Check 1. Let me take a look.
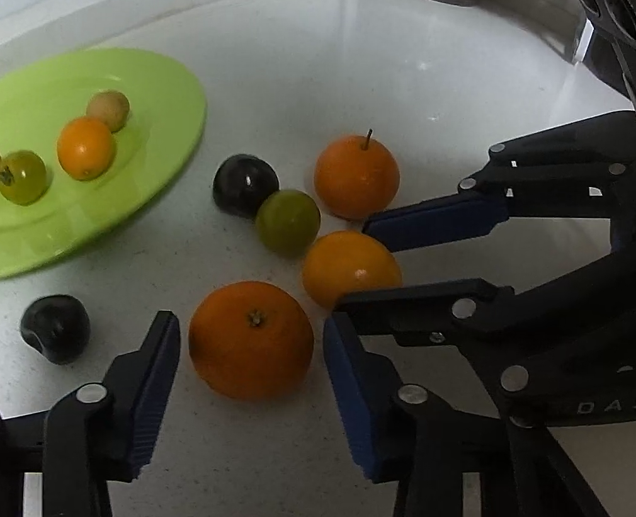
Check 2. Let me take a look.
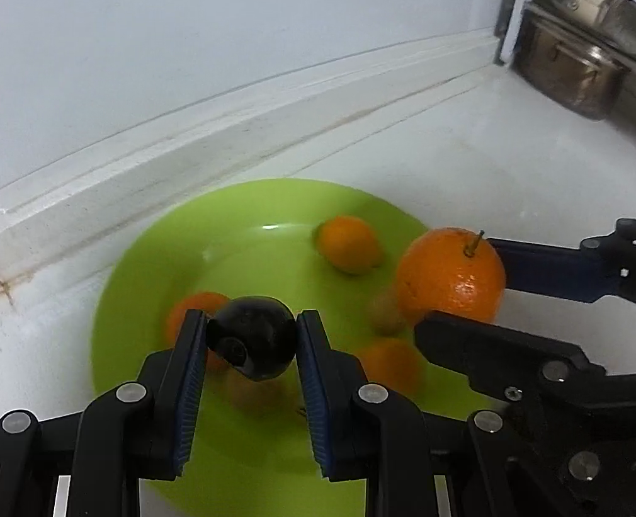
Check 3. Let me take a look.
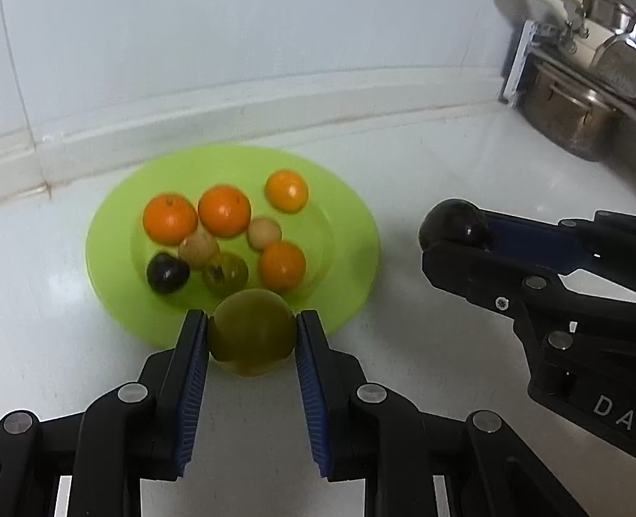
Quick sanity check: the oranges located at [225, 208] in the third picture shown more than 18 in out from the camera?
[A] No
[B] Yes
A

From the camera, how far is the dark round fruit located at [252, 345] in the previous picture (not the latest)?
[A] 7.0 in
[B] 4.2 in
B

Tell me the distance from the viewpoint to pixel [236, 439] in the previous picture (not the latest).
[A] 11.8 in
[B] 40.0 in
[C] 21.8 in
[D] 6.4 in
D

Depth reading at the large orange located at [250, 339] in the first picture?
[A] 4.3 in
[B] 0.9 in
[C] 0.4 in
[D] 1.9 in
A

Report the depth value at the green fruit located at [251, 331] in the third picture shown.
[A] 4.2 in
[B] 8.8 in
A

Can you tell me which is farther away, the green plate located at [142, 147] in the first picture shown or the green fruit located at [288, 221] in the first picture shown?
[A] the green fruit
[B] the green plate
B

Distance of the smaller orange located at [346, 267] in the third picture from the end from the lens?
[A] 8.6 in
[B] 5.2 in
B

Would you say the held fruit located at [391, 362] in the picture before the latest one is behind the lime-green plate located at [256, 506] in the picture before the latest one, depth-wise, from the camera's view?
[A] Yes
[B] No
A

